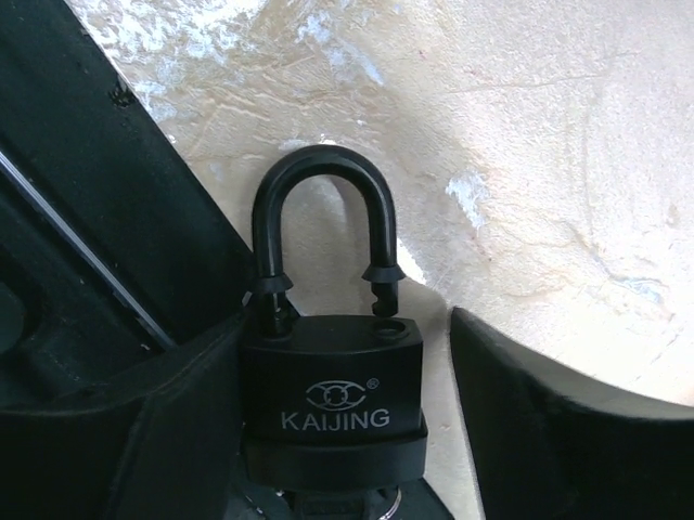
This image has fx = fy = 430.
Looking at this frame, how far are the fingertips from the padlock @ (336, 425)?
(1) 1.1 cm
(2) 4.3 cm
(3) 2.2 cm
(2) 4.3 cm

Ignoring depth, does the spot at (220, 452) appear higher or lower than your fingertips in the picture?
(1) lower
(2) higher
(1) lower

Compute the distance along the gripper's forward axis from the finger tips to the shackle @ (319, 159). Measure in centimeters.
1.6 cm

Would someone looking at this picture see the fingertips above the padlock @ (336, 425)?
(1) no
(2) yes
(2) yes

